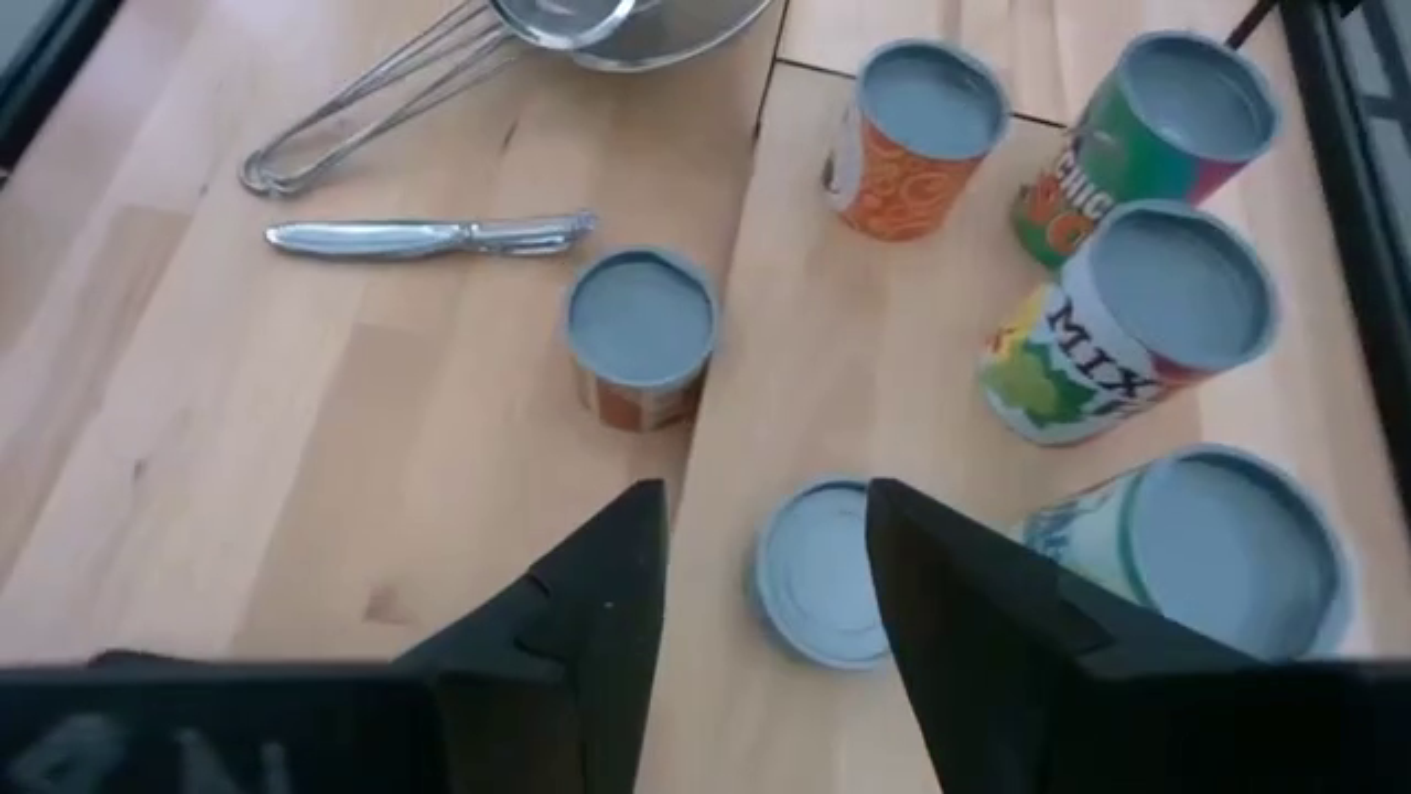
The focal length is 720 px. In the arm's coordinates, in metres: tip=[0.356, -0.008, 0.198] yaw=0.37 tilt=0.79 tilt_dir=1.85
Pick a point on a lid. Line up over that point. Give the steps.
Lid: at (810, 552)
Where the gripper would land: (690, 639)
Error right in the picture ≈ 0.040 m
Error up in the picture ≈ 0.028 m
Picture right, in the arm's axes = (cos(yaw), sin(yaw)) = (cos(0.37), sin(0.37)) = (0.932, 0.362)
Picture up, in the arm's axes = (-sin(yaw), cos(yaw)) = (-0.362, 0.932)
Move = error right × picture right + error up × picture up = 0.040 × (0.932, 0.362) + 0.028 × (-0.362, 0.932) = (0.027, 0.041) m
Target = tip + move = (0.356, -0.008) + (0.027, 0.041) = (0.383, 0.033) m
Distance to move = √(0.027² + 0.041²) = 0.049 m
Lined up to begin with (within 0.02 m)? 0.049 ≥ 0.02, so no
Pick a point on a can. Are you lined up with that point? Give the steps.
Can: at (1178, 122)
Where the gripper would land: (690, 639)
Error right in the picture ≈ 0.180 m
Error up in the picture ≈ 0.183 m
Picture right, in the arm's axes = (cos(yaw), sin(yaw)) = (cos(0.37), sin(0.37)) = (0.932, 0.362)
Picture up, in the arm's axes = (-sin(yaw), cos(yaw)) = (-0.362, 0.932)
Move = error right × picture right + error up × picture up = 0.180 × (0.932, 0.362) + 0.183 × (-0.362, 0.932) = (0.102, 0.236) m
Target = tip + move = (0.356, -0.008) + (0.102, 0.236) = (0.458, 0.228) m
Distance to move = √(0.102² + 0.236²) = 0.257 m
Lined up (within 0.02 m)? 0.257 ≥ 0.02, so no
